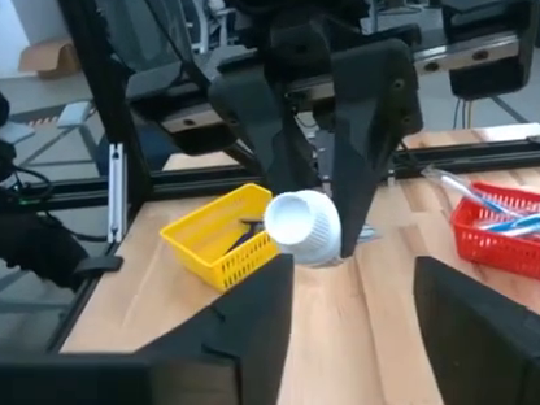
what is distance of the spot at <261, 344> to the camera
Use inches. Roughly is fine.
Somewhere near 3 in.
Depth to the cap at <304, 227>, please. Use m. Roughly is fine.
I'd estimate 0.12 m.
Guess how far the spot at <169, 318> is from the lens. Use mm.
493 mm from the camera.
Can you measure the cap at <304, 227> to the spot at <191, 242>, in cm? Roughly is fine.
Just about 47 cm.
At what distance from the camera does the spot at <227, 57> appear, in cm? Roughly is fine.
It's roughly 19 cm from the lens.
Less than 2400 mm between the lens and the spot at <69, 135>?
no
